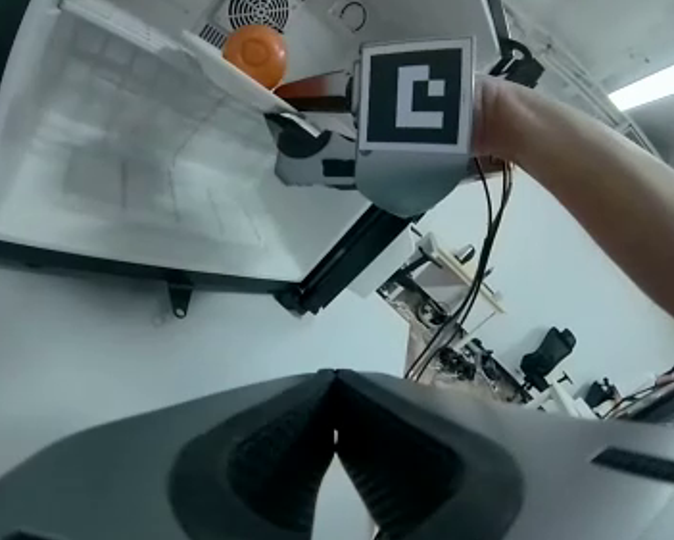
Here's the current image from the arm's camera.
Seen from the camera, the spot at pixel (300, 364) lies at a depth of 15.3in.
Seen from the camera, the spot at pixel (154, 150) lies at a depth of 13.6in.
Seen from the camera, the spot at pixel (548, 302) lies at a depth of 127.0in.
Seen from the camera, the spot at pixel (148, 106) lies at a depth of 11.8in.
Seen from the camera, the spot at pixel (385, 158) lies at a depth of 4.9in.
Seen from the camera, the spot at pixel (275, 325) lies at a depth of 15.9in.
